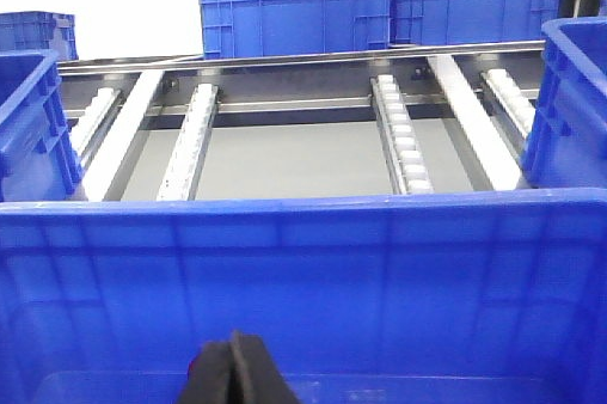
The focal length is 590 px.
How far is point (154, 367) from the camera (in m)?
0.476
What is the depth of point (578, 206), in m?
0.358
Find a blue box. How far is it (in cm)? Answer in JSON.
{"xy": [326, 16], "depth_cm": 134.5}
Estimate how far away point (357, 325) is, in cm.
42.7
